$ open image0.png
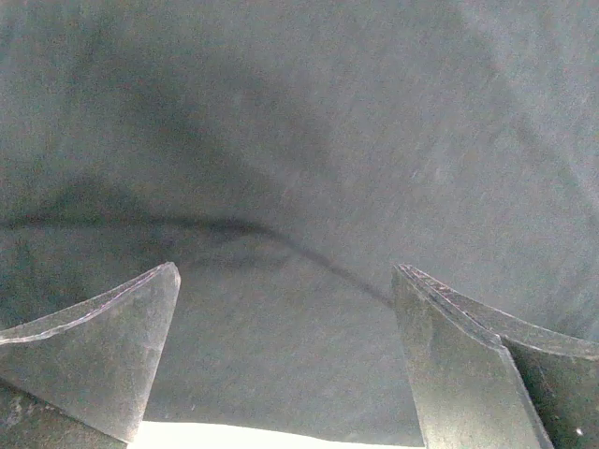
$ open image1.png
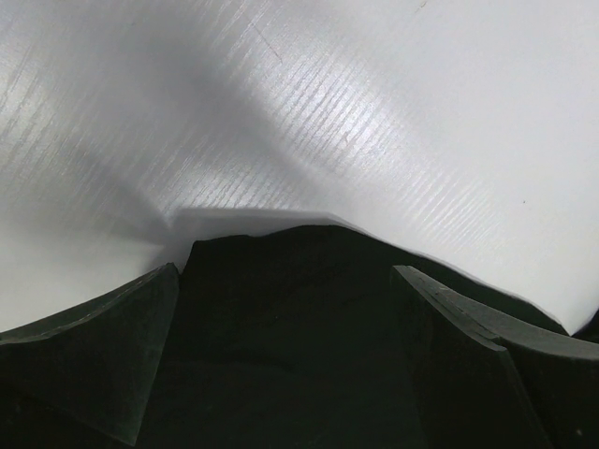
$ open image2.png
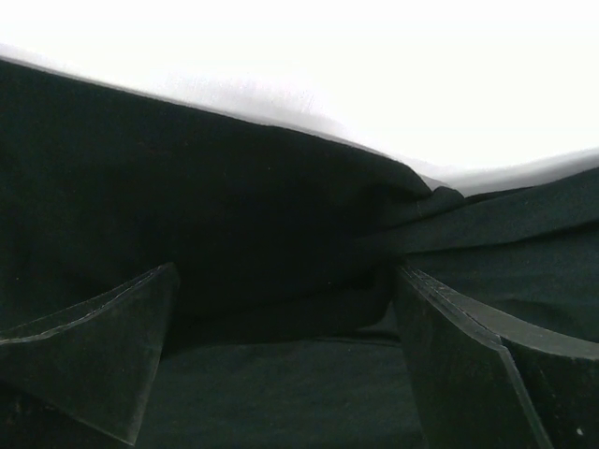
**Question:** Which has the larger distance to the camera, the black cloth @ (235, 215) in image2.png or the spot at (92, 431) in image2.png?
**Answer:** black cloth @ (235, 215) in image2.png

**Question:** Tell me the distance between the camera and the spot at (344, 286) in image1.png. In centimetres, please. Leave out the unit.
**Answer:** 21.5

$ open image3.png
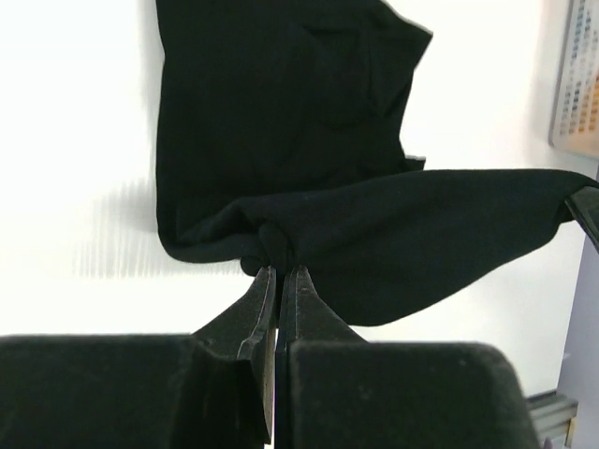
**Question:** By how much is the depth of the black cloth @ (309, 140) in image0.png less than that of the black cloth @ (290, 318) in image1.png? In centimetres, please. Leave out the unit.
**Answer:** 3.9

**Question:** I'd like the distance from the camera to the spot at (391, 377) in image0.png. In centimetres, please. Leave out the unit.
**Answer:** 27.5

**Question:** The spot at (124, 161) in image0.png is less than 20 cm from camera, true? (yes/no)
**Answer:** yes

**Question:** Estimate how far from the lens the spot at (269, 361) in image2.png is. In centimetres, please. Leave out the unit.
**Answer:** 17.8

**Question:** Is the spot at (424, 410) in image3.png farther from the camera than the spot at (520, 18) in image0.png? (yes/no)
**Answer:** no

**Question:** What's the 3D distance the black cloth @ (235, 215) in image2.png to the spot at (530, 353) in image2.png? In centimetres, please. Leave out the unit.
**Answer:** 10.7

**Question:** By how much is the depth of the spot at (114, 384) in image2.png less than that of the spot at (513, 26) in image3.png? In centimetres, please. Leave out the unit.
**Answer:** 37.3

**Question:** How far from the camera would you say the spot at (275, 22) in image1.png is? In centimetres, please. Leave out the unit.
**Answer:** 12.8

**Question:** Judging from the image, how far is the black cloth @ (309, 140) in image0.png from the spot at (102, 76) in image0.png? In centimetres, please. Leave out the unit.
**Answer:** 8.9

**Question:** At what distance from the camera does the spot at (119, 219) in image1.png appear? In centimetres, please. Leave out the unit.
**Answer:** 14.7

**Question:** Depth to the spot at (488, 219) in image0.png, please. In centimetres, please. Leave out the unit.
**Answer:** 24.5

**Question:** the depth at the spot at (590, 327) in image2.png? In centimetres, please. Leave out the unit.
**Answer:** 16.9

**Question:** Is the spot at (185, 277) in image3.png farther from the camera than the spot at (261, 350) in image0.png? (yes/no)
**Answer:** yes

